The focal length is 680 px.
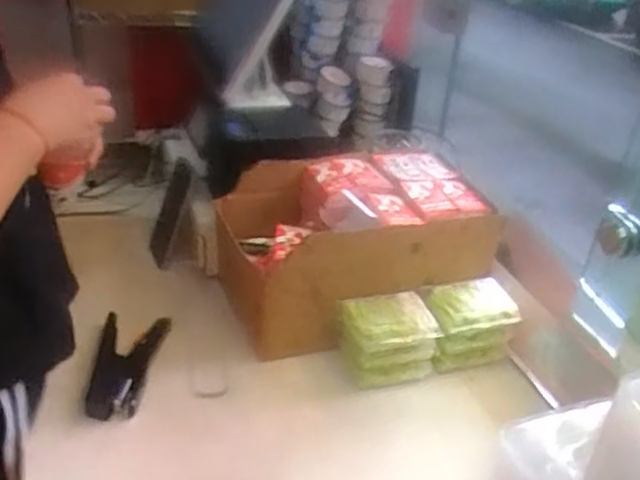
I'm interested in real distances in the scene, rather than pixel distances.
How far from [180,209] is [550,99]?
0.63m

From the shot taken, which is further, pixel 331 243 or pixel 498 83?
pixel 498 83

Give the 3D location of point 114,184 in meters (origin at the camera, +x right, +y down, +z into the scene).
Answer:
(-0.360, -0.097, 1.203)

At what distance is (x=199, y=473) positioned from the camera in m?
0.72

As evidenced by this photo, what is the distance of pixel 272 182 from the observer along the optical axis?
95.6cm

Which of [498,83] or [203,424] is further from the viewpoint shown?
[498,83]

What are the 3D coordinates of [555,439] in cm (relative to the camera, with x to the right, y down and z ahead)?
(22.2, 18.9, 63.1)

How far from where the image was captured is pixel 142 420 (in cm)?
78.6

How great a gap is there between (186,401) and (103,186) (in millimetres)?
536

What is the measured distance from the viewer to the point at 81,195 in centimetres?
122.8

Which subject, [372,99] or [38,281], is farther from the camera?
[372,99]

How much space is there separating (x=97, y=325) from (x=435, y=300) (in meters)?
0.44

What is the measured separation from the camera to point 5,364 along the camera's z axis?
739 millimetres

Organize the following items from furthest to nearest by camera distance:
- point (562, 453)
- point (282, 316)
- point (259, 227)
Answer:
1. point (259, 227)
2. point (282, 316)
3. point (562, 453)

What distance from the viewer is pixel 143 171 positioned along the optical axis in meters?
1.19

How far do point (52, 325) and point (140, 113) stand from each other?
2.625 feet

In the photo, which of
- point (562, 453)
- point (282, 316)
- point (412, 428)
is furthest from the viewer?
point (282, 316)

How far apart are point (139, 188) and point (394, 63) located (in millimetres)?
483

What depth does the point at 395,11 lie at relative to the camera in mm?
1028

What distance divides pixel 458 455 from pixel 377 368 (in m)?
0.15

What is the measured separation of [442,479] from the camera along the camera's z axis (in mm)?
697

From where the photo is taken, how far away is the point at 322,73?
104.5 centimetres

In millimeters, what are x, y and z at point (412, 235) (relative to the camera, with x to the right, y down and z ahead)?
(113, -6, 831)
